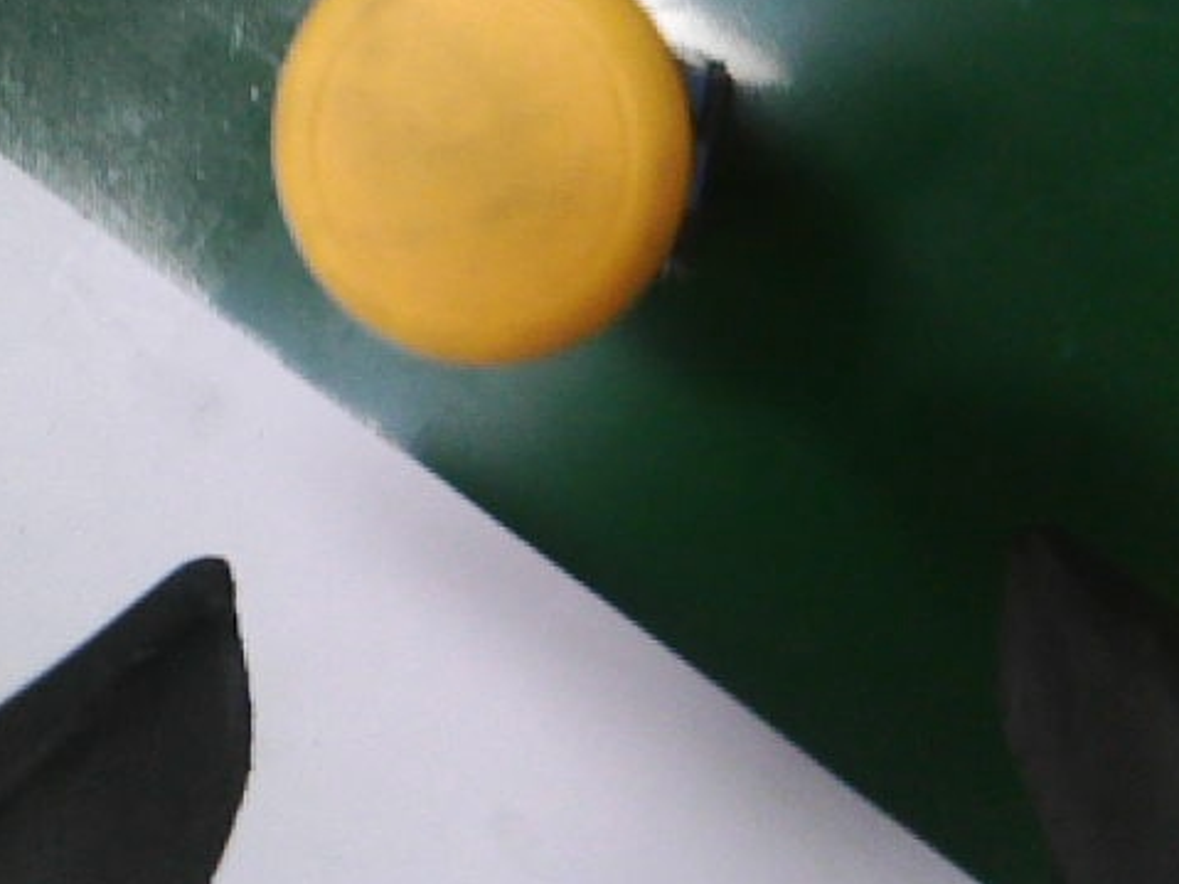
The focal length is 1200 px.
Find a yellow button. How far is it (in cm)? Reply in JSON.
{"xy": [483, 158], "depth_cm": 10.2}
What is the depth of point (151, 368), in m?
0.257
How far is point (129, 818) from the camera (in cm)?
9.0
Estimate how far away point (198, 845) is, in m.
0.102
